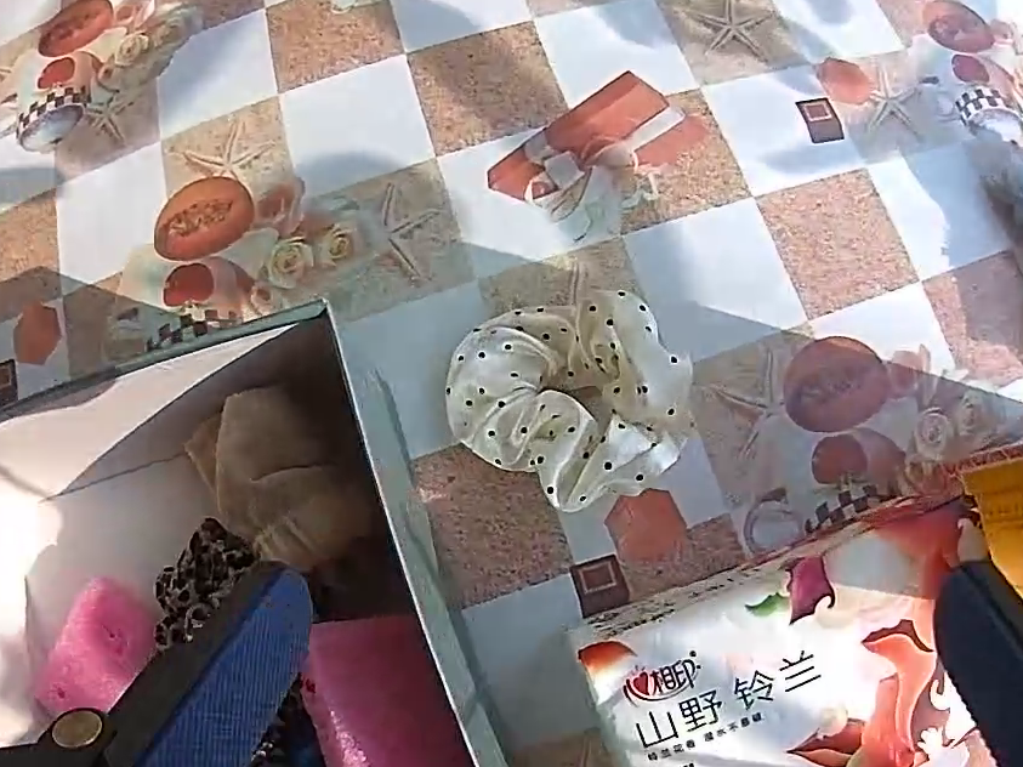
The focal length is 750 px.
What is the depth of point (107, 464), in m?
0.25
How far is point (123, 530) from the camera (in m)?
0.26
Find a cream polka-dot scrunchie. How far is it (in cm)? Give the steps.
Pixel: (568, 395)
Opposite edges: (451, 429), (691, 381)
Span in pixels = sqrt((691 - 451)^2 + (429 - 381)^2) = 245 px
Real span: about 9.5 cm
Distance = focal length * real span / span in pixels = 750 * 9.5 / 245 = 29.1 cm
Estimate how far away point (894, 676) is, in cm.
23.0
